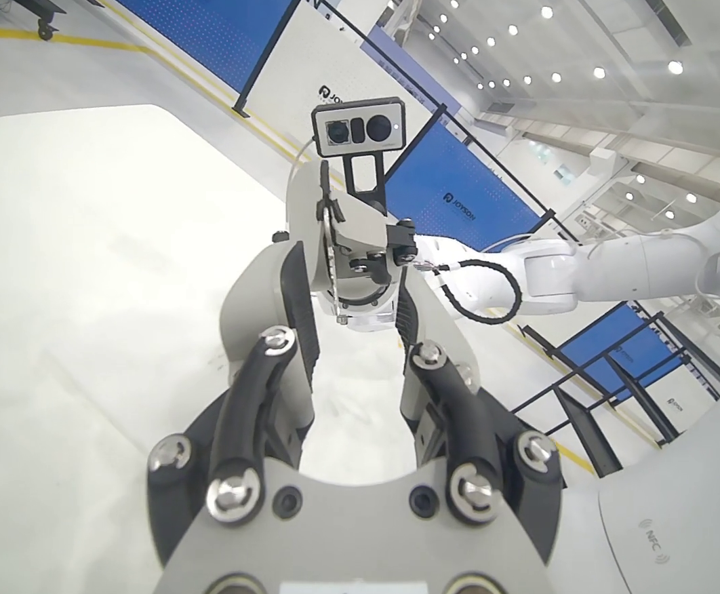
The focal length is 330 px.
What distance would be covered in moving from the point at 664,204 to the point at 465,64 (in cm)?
452.8

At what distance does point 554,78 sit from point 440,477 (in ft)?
27.374

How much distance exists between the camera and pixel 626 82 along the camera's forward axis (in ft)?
15.722

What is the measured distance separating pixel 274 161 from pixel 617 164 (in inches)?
232.87

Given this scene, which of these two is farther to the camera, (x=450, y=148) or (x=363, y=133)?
(x=450, y=148)

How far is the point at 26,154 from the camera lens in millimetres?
306

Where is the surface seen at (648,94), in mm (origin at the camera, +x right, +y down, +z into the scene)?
(4724, -3292, 4710)

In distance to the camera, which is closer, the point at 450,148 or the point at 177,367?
the point at 177,367

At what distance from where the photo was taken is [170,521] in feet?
0.187

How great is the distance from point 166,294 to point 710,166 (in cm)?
684.1

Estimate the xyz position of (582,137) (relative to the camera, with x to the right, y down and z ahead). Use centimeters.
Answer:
(419.2, -297.9, 569.7)

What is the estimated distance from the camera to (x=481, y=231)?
3336mm

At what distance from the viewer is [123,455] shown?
220mm

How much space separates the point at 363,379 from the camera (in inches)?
17.53

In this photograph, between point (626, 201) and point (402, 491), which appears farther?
point (626, 201)

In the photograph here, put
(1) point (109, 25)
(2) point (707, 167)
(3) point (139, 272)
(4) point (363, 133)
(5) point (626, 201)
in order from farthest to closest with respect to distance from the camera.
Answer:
(5) point (626, 201) → (2) point (707, 167) → (1) point (109, 25) → (3) point (139, 272) → (4) point (363, 133)

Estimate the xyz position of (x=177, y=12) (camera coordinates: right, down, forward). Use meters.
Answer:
(-1.487, -2.295, 2.375)

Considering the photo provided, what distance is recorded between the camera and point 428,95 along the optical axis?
2.633 m

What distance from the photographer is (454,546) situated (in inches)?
2.16

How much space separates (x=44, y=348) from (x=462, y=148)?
3.228 m

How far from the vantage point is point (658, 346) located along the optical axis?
373.7cm

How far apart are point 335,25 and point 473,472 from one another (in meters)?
3.211

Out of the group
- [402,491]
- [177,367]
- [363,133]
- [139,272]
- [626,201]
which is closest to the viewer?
[402,491]
